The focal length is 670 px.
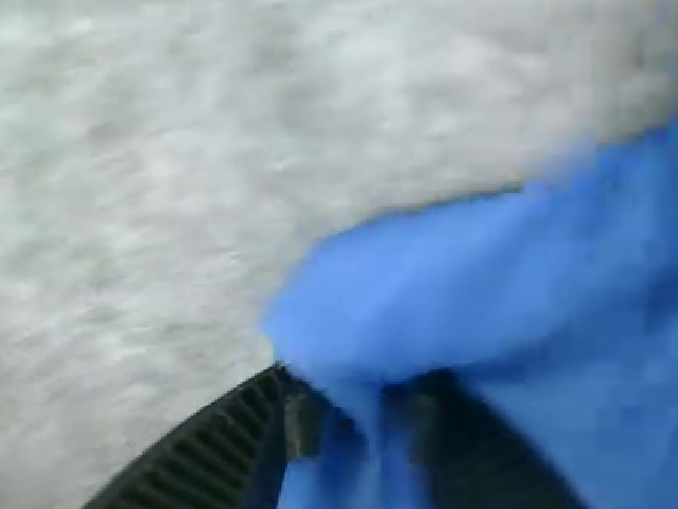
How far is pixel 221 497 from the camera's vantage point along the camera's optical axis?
9.3cm

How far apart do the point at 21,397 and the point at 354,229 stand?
0.071m

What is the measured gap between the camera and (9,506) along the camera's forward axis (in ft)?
0.455

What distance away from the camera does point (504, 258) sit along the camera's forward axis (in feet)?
0.325

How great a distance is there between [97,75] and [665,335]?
0.309 ft

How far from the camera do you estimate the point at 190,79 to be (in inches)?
3.87

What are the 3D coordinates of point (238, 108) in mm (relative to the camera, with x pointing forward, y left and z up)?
(100, 15, 21)

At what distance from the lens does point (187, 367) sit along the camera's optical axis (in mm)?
122

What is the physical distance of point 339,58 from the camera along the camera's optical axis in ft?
0.314

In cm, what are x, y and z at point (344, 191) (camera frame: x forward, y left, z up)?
(10.5, -0.1, 1.0)

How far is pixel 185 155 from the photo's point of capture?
0.340ft

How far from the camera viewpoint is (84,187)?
0.351 feet

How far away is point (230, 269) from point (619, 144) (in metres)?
0.064

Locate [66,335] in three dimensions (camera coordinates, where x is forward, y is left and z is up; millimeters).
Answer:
(120, 47, -14)

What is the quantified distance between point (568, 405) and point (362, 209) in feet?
0.156

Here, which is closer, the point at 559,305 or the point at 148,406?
the point at 559,305

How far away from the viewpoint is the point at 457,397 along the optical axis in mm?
111

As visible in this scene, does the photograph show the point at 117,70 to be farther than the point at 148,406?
No

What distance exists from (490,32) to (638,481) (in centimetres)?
7.9

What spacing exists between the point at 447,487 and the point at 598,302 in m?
0.036

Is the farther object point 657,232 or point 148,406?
point 148,406
